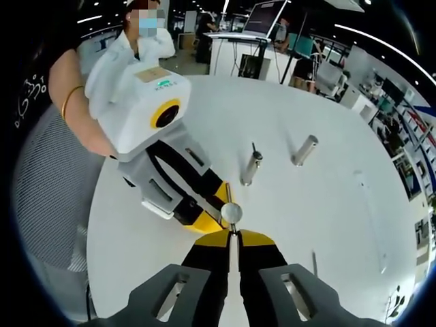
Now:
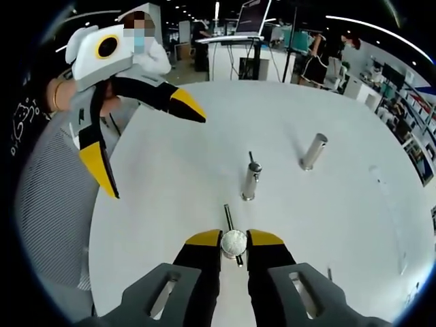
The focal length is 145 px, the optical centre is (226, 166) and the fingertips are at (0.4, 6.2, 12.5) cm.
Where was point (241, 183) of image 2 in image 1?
[241, 169]
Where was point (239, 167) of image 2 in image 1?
[239, 155]
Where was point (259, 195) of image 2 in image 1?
[256, 182]
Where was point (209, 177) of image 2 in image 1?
[212, 161]
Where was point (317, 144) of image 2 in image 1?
[309, 144]
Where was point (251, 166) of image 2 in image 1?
[255, 154]
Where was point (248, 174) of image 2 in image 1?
[251, 160]
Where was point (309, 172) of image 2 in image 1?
[299, 168]
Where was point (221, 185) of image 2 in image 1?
[221, 168]
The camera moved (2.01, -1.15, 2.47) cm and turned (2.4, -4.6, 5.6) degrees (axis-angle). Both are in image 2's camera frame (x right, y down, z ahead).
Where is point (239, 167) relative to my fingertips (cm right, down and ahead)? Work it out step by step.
Same point in image 1: (239, 155)
Lens distortion: small
Corrected for the turn = (239, 155) rotated by (-2.4, 4.6, -5.6) degrees = (250, 159)
Disparity in x = 250 − 239 = 11 px
Pixels from centre = 250 − 226 = 24 px
Depth = (focal length × move right − pixels from centre × move ahead) / disparity = (145 × 2.01 − 24 × 2.47) / 11 = (291.45 − 59.28) / 11 = 232.17 / 11 = 21.1 cm
Right of the camera = (x − centre x) × depth / focal length = (239 − 226) × 21.1 / 145 = 1.9 cm
Down from the camera = (y − centre y) × depth / focal length = (167 − 166) × 21.1 / 145 = 0.1 cm
From the fingertips = (right, down, depth) − fingertips = (1.9, 0.1, 21.1) − (0.4, 6.2, 12.5) = (1.5, -6.1, 8.6) cm
Between the fingers? no
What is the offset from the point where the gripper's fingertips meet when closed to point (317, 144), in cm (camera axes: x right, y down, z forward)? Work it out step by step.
Same point in image 1: (309, 144)
Lens distortion: too large to triangulate
Depth by eye ≈ 17.7 cm
Right of the camera ≈ 13.0 cm
Down from the camera ≈ -3.2 cm
From the fingertips = (right, down, depth) − fingertips = (13.0, -3.2, 17.7) − (0.4, 6.2, 12.5) = (12.6, -9.4, 5.2) cm
Between the fingers? no
